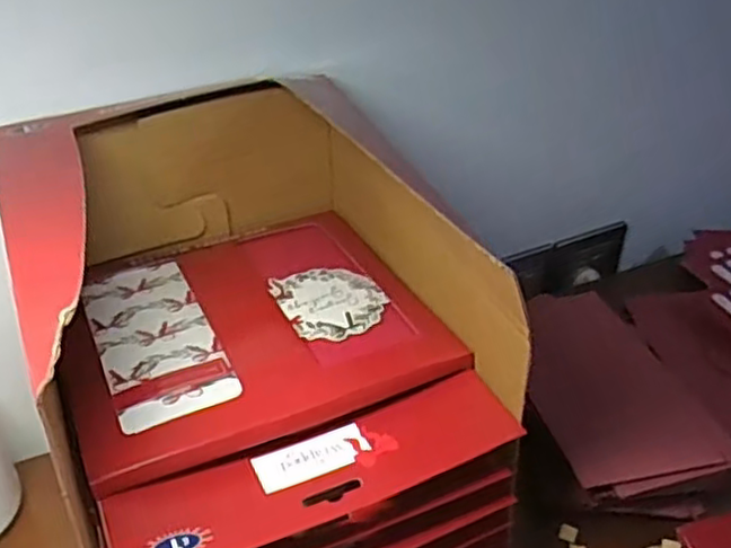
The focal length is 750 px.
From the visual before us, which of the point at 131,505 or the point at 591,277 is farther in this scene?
the point at 591,277

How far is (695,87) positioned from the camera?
71.0 cm

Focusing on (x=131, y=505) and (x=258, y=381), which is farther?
(x=258, y=381)

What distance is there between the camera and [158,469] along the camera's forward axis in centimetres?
33.5

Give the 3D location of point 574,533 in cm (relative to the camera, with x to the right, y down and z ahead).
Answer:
(13.2, 16.4, 46.0)

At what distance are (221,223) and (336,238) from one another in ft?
0.257

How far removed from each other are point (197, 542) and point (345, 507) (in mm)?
66

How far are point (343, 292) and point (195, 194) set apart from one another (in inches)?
5.02

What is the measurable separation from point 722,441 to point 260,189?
0.337m

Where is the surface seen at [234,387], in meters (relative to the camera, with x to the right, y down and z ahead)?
(-0.064, 0.056, 0.365)

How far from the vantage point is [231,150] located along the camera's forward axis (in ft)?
1.603

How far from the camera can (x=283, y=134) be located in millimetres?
499

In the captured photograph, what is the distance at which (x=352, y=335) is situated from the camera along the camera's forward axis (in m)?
0.395

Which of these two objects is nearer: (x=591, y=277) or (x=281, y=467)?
(x=281, y=467)

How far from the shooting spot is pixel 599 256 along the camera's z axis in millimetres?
725

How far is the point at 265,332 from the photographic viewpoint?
0.397 meters

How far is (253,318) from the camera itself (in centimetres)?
40.7

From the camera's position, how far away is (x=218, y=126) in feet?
1.569

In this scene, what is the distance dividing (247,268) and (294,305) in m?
0.052

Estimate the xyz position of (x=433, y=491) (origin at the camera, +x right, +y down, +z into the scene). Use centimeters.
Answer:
(3.4, 10.8, 36.5)

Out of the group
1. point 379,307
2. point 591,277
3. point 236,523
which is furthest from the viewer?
point 591,277

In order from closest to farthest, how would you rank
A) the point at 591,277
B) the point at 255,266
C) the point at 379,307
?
the point at 379,307, the point at 255,266, the point at 591,277

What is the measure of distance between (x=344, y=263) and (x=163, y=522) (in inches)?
7.71
